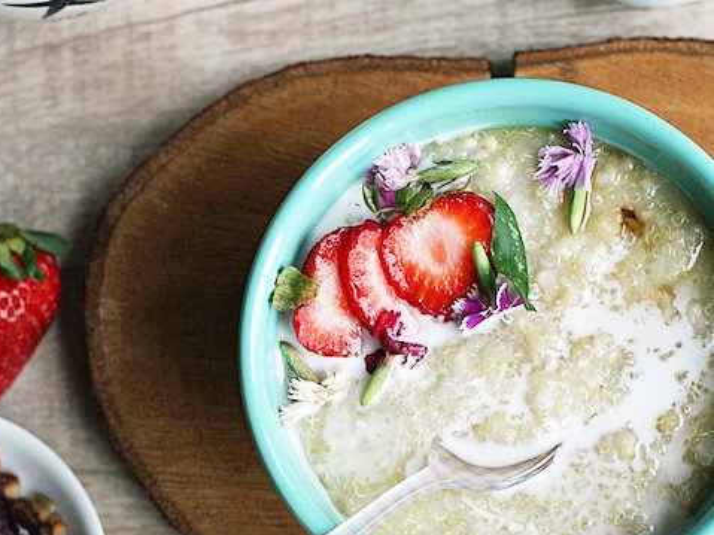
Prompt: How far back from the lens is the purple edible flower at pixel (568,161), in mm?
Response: 536 millimetres

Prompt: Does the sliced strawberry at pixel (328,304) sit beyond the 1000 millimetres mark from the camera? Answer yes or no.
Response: No

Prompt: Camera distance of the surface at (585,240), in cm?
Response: 54.2 centimetres

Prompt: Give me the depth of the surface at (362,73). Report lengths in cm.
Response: 58.0 centimetres

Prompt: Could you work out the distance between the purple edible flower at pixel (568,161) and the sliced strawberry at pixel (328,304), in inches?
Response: 3.0 inches

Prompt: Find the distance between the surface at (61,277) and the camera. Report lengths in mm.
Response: 599 millimetres

